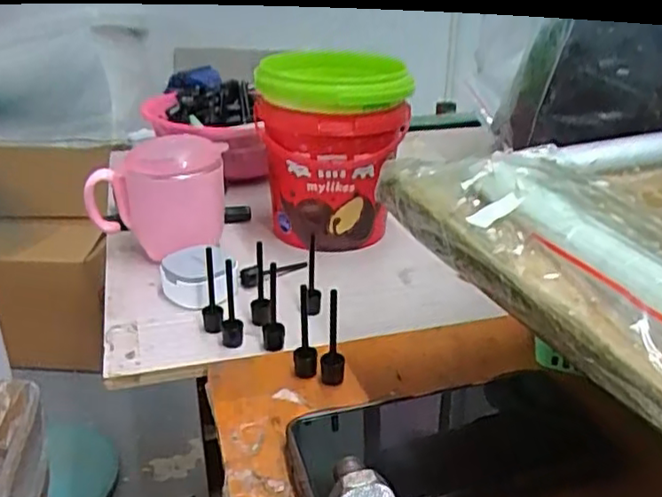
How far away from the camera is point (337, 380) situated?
397 millimetres

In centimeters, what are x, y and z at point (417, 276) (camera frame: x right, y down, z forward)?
(7.1, 2.3, 53.5)

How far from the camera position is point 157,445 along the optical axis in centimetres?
138.8

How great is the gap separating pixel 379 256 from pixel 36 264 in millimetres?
1101

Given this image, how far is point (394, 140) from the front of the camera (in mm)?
539

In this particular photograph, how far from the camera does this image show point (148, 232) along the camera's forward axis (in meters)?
0.595

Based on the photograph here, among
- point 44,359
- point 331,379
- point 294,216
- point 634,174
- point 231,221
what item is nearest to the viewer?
point 634,174

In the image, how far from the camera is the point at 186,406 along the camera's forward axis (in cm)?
137.9

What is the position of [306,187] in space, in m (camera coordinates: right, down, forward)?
(-0.020, -0.050, 0.536)

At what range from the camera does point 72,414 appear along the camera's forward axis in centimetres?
141.4

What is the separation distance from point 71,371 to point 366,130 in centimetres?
128.5

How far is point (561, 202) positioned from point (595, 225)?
0.080 ft

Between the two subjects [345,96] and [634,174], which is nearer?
[634,174]

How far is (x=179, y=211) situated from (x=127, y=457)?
3.366ft

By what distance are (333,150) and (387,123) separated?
49mm

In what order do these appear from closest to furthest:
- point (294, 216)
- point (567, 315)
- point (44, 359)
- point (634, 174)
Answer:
point (567, 315), point (634, 174), point (294, 216), point (44, 359)

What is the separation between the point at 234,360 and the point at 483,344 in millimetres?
167

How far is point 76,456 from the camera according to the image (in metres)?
1.287

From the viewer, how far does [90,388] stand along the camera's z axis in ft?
4.745

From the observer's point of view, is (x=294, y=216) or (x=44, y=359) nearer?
(x=294, y=216)

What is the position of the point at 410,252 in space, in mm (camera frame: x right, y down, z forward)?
(69, 3, 566)

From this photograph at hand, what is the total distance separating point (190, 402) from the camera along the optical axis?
1377 millimetres

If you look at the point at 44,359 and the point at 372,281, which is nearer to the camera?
the point at 372,281
